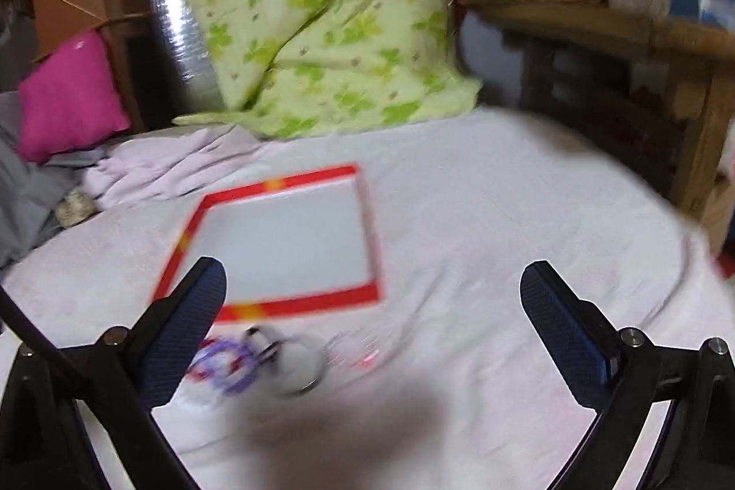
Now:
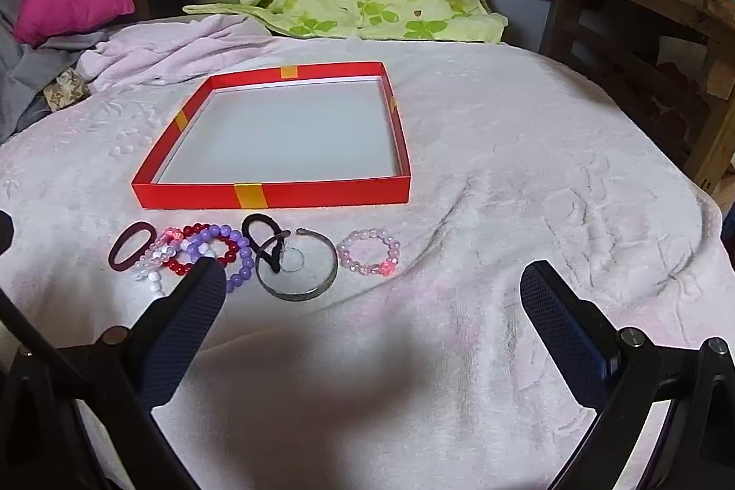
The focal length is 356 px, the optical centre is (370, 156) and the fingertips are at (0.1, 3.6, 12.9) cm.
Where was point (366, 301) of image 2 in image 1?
[353, 389]
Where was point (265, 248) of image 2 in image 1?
[264, 356]
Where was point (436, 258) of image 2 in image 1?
[408, 349]
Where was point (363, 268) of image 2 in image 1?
[346, 365]
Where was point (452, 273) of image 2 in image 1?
[423, 360]
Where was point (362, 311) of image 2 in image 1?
[352, 395]
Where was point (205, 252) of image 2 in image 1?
[215, 363]
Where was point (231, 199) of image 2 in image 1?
[232, 315]
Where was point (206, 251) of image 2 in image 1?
[215, 362]
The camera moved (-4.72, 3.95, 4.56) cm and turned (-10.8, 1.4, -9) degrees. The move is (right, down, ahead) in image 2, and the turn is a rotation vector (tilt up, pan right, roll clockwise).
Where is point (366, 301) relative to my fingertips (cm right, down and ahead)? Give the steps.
In image 1: (353, 389)
Lens distortion: too large to triangulate
Estimated depth ≈ 22.6 cm
Right of the camera ≈ -0.3 cm
Down from the camera ≈ 9.8 cm
Offset = (right, down, depth) − fingertips = (-0.3, 9.8, 22.6) − (0.1, 3.6, 12.9) = (-0.4, 6.2, 9.7) cm
If I closed now, would that point be between the fingertips? no
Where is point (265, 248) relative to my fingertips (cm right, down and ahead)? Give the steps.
In image 1: (264, 356)
Lens distortion: too large to triangulate
Estimated depth ≈ 26.7 cm
Right of the camera ≈ -8.3 cm
Down from the camera ≈ 7.4 cm
Offset = (right, down, depth) − fingertips = (-8.3, 7.4, 26.7) − (0.1, 3.6, 12.9) = (-8.4, 3.8, 13.8) cm
If I closed now, would that point be between the fingertips? no
